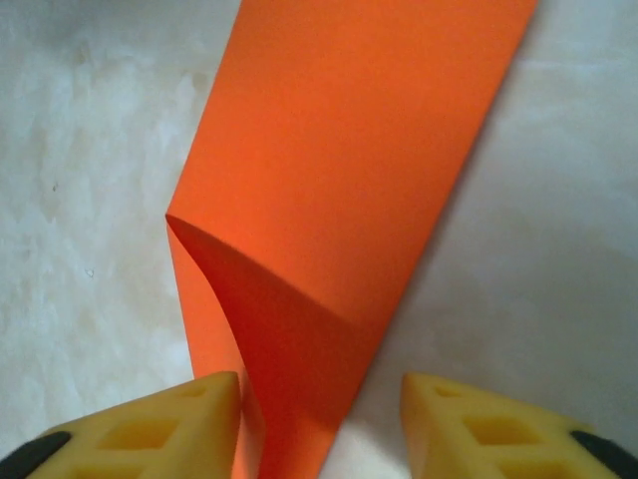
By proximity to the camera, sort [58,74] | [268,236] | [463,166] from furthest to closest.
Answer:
[58,74] → [268,236] → [463,166]

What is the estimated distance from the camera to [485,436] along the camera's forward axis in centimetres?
7.2

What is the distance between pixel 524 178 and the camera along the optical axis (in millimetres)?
89

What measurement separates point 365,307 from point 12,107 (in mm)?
258

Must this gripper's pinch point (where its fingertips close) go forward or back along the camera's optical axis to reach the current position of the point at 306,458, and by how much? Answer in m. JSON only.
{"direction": "forward", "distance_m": 0.018}

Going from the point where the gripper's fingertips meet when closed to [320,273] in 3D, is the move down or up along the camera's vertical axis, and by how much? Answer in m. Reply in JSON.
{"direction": "up", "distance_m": 0.027}

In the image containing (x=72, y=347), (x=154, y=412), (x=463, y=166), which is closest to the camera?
(x=154, y=412)

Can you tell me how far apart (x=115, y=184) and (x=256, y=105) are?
85 millimetres

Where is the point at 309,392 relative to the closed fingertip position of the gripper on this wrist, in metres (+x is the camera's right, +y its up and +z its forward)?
(-0.003, -0.007, 0.018)

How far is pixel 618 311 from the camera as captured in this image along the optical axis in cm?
7.9

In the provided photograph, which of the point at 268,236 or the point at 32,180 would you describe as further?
the point at 32,180

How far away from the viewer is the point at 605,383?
0.261ft

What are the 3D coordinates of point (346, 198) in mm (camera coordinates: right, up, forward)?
(8, 13, 111)

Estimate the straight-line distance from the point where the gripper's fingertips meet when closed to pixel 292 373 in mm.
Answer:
22

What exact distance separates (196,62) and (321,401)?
0.131 m

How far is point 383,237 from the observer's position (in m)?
0.105

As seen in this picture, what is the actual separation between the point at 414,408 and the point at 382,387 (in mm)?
26

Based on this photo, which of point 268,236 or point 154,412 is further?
point 268,236

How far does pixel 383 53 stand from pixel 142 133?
11.0 cm

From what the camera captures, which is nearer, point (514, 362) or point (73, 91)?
point (514, 362)

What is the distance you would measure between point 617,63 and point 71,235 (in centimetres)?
21.9

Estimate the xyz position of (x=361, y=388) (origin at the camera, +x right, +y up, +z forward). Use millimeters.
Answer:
(12, -40, 107)

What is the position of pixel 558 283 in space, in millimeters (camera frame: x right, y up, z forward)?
(52, -9, 85)

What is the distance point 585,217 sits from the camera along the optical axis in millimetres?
83

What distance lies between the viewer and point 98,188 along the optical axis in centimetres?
18.2

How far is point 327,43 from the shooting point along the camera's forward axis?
118 millimetres

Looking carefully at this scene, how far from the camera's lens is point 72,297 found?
7.43 inches
